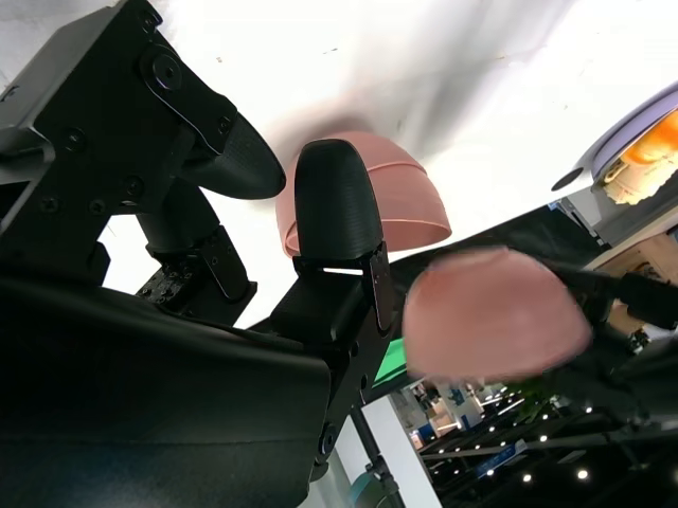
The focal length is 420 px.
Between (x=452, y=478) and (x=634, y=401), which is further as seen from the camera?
(x=452, y=478)

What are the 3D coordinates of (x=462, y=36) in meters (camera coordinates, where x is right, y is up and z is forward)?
(0.086, 0.158, 0.296)

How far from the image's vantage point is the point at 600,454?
443.8cm

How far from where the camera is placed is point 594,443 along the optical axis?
4510 mm

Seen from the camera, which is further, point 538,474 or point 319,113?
point 538,474

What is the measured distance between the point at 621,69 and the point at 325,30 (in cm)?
40.3

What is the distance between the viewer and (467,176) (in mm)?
519

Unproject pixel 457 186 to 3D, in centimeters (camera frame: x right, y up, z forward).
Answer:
(14.7, 9.0, 53.4)

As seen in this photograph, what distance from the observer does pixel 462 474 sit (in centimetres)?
506.9

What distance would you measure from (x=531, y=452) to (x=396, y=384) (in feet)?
14.786

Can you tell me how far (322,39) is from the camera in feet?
0.794

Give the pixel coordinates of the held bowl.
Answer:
(492, 318)

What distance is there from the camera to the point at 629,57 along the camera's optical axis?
17.74 inches

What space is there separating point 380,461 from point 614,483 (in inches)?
190.42

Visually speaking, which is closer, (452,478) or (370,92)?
(370,92)

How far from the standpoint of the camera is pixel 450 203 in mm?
571

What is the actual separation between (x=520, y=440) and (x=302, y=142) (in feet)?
18.507

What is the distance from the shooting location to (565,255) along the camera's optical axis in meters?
1.037
